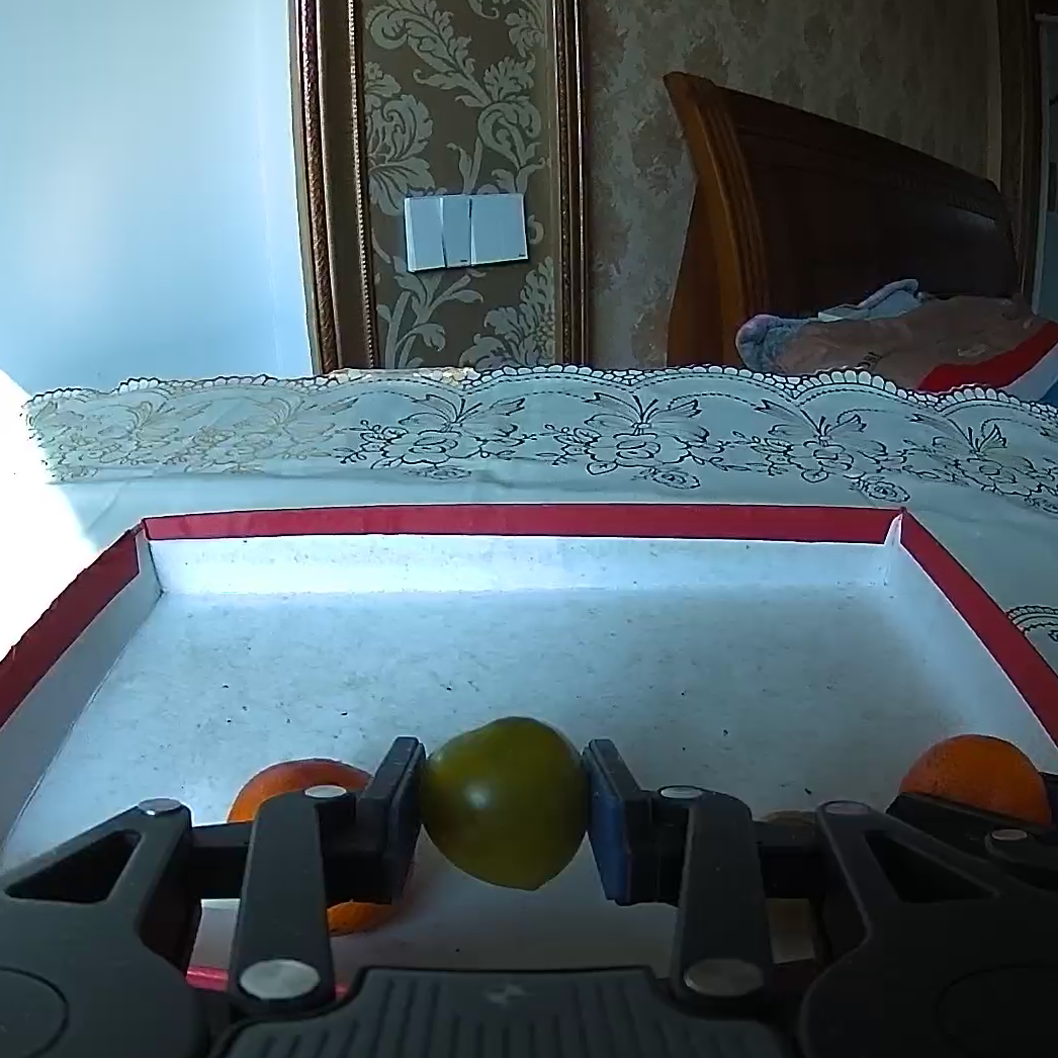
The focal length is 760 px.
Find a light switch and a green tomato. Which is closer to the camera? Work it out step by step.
Light switch: pixel (498, 214), depth: about 86.5 cm
Green tomato: pixel (503, 789), depth: about 13.0 cm
Comparison: 13.0 < 86.5
Answer: green tomato
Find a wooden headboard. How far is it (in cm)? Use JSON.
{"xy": [812, 209], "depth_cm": 117.0}
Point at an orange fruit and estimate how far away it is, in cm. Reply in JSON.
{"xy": [975, 771], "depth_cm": 14.3}
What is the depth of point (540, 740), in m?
0.137
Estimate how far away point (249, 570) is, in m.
0.293
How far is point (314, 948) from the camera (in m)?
0.066
